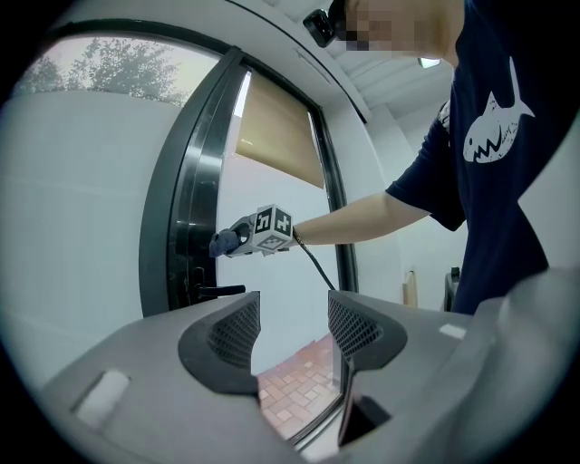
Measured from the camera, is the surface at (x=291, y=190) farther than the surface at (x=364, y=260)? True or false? False.
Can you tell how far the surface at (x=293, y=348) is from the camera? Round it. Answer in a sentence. The camera depth at the surface at (x=293, y=348) is 47 cm.
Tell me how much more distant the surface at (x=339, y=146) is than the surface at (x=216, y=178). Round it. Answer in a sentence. Along the optical axis, the surface at (x=339, y=146) is offset behind the surface at (x=216, y=178) by 48 cm.
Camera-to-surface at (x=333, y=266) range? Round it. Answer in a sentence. From the lens, the surface at (x=333, y=266) is about 74 cm away.
